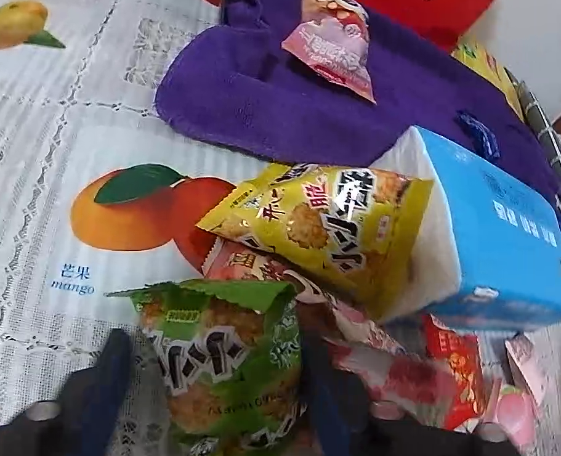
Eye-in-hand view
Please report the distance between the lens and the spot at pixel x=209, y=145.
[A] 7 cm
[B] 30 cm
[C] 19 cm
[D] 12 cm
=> C
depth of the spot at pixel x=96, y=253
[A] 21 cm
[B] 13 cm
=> B
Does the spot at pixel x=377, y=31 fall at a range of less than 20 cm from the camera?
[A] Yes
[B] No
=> B
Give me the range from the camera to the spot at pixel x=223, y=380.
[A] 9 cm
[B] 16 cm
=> A
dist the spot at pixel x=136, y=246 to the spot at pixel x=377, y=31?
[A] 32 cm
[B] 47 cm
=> A
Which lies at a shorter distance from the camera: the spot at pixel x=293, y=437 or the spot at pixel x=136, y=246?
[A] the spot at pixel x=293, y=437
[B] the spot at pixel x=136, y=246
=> A
